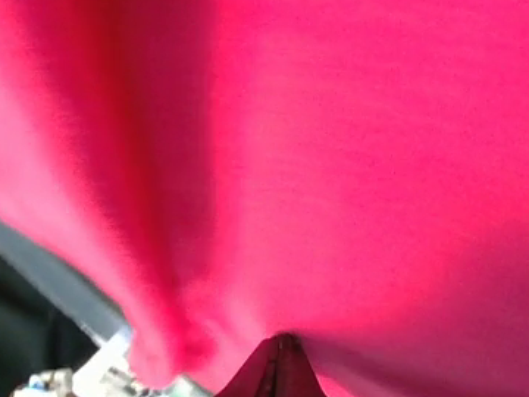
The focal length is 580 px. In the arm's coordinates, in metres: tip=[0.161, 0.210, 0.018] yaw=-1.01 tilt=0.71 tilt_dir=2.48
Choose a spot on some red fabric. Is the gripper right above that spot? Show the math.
Red fabric: pixel (454, 158)
Where the gripper would land: (312, 316)
Error right in the image ~ 0.017 m
Error up in the image ~ 0.061 m
Image right, in the arm's axes = (cos(yaw), sin(yaw)) = (cos(-1.01), sin(-1.01)) = (0.532, -0.847)
Image up, in the arm's axes = (-sin(yaw), cos(yaw)) = (0.847, 0.532)
Move = error right * image right + error up * image up = 0.017 * (0.532, -0.847) + 0.061 * (0.847, 0.532) = (0.061, 0.018) m
New position = tip + move = (0.161, 0.210) + (0.061, 0.018) = (0.222, 0.228) m
Distance to move = sqrt(0.061**2 + 0.018**2) = 0.064 m
Lined up (within 0.02 m)? 0.064 >= 0.02, so no
